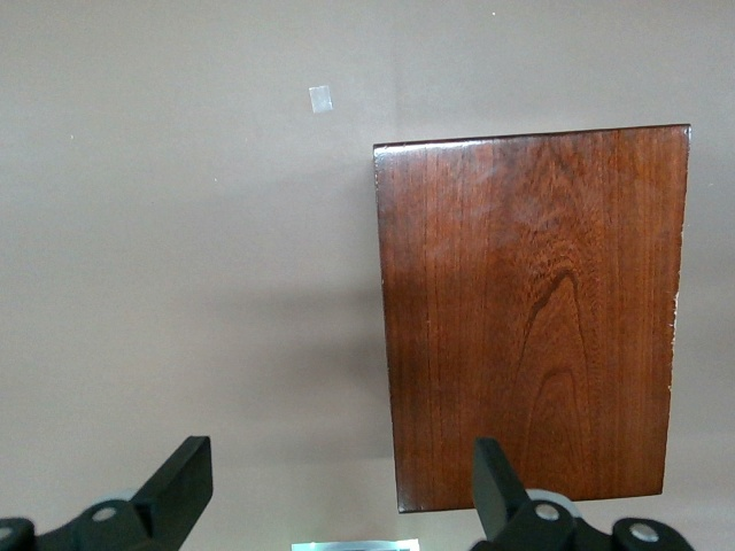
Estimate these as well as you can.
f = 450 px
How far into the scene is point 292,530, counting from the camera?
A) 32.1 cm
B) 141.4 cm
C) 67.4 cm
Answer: C)
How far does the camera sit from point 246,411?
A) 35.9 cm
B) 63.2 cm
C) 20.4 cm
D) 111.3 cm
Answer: B)
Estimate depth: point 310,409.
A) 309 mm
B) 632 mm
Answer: B)
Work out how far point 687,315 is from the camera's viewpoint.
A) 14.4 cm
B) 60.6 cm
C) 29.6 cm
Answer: B)
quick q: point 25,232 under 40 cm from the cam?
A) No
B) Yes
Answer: A)
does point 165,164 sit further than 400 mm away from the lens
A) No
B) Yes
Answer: B)
